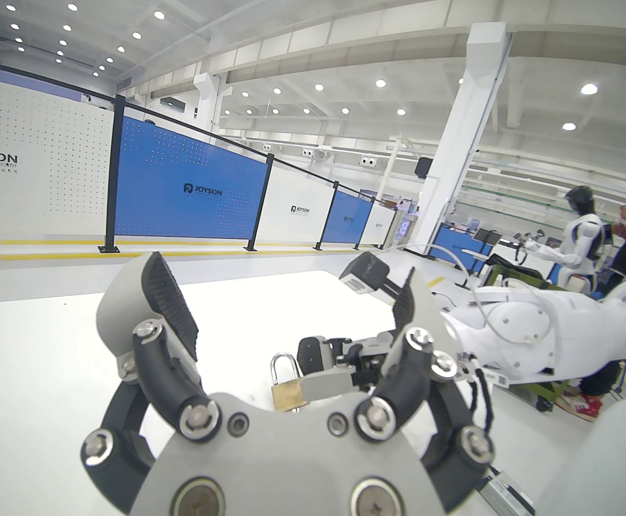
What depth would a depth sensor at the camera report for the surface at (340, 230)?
4.29 m
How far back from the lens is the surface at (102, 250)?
1.76 m
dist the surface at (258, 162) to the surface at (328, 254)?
1.84 m
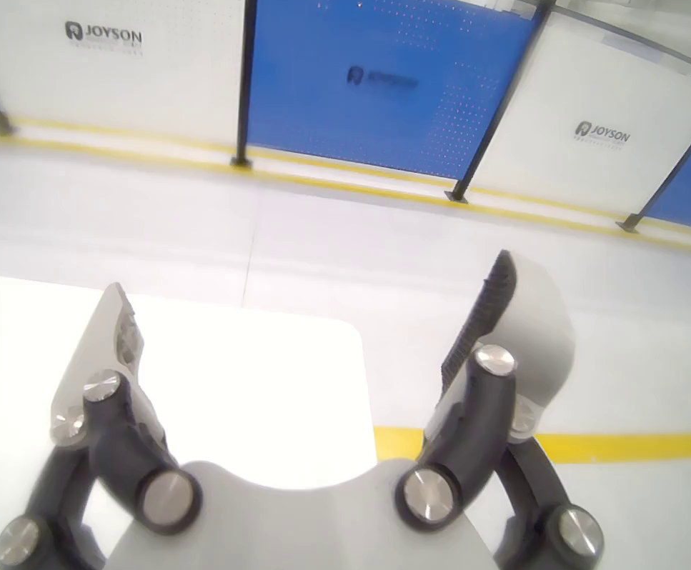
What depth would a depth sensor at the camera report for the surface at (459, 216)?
2.11 m
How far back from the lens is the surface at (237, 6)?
1.52 m
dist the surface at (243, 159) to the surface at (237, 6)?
0.78 m
